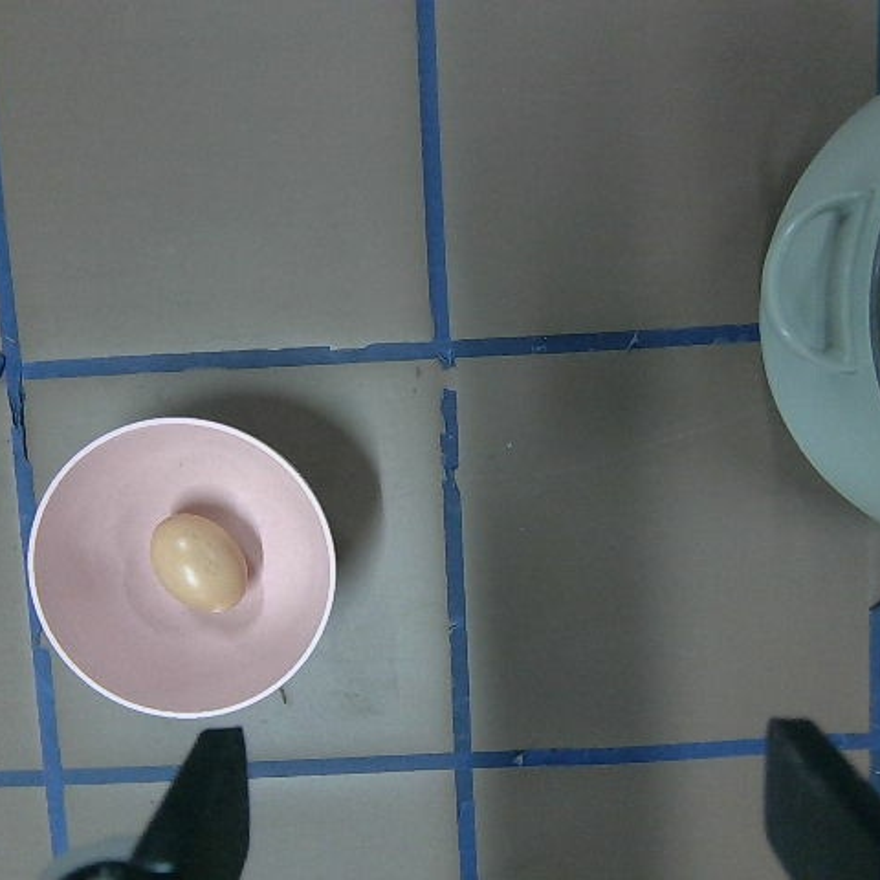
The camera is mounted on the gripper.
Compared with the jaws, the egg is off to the left.
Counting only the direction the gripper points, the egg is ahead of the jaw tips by 28.2 cm.
